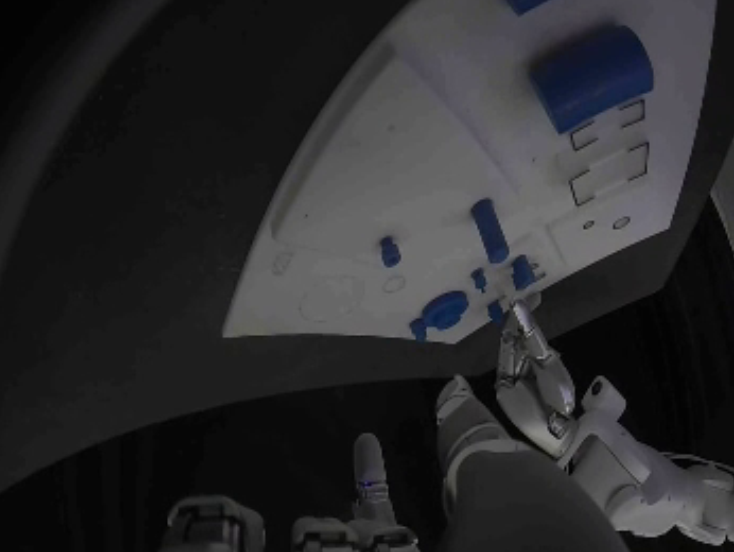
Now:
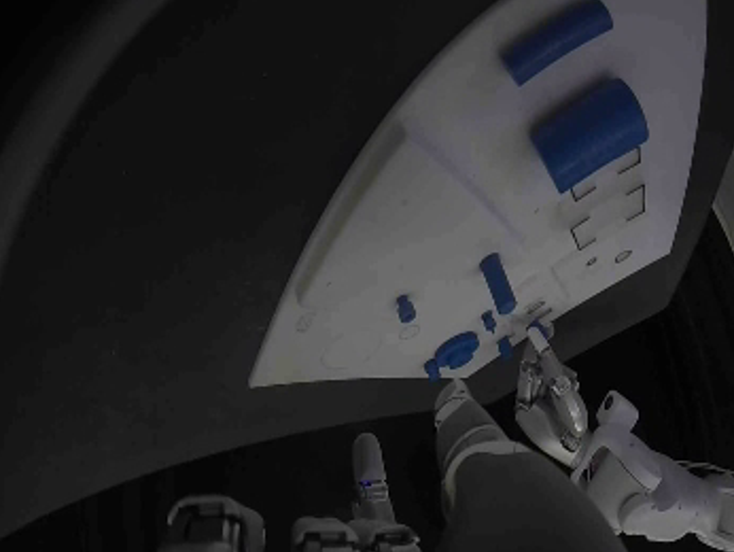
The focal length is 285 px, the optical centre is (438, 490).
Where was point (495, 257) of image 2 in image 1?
[488, 203]
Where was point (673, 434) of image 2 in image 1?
[661, 420]
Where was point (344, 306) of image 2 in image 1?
[324, 244]
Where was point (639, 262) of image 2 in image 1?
[637, 233]
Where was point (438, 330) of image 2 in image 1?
[425, 285]
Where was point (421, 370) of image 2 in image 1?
[407, 330]
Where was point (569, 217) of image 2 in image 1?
[568, 170]
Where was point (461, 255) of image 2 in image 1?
[451, 197]
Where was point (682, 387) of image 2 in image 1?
[671, 375]
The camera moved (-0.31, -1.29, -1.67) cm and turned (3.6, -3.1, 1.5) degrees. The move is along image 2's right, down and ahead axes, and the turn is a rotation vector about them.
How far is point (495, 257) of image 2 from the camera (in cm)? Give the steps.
In image 1: (488, 203)
Lens distortion: too large to triangulate
Depth ≈ 18.8 cm
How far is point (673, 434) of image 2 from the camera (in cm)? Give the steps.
In image 1: (661, 420)
Lens distortion: too large to triangulate
Depth ≈ 111.1 cm
